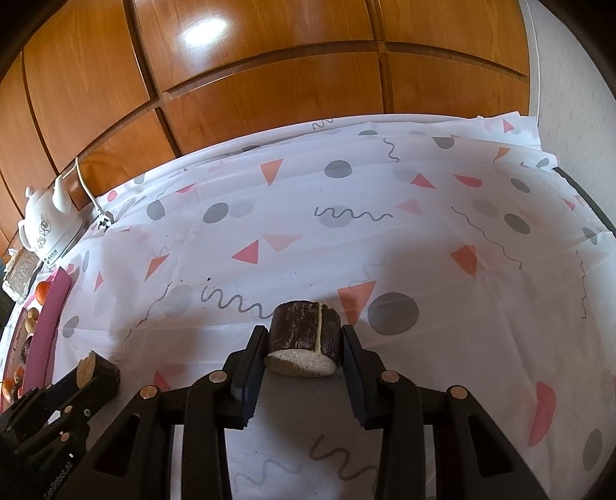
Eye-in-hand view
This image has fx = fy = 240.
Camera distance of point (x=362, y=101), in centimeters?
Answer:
30.7 centimeters
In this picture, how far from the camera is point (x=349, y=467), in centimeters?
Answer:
7.6 centimeters
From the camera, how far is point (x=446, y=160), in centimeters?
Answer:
21.5 centimeters
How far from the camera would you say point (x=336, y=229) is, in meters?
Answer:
0.186 meters
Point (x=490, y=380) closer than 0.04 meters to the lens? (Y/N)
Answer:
N
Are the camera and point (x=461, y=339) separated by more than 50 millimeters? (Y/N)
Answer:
Y
